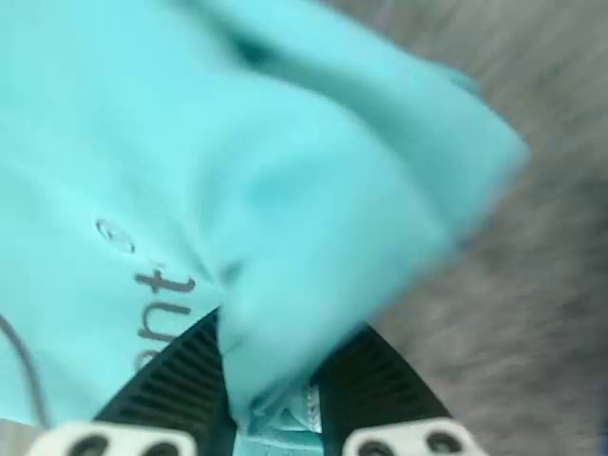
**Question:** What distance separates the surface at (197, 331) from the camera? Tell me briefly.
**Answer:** From the lens, the surface at (197, 331) is about 105mm away.

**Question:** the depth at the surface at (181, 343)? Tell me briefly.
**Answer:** Looking through the camera, the surface at (181, 343) is about 100mm away.

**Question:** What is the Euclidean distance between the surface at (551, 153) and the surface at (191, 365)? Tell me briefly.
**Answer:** The surface at (551, 153) and the surface at (191, 365) sit about 133mm from each other.

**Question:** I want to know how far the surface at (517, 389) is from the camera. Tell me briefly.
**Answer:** Looking through the camera, the surface at (517, 389) is about 175mm away.

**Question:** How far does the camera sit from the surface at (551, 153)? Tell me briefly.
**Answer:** Along the camera's viewing axis, the surface at (551, 153) is 147mm out.

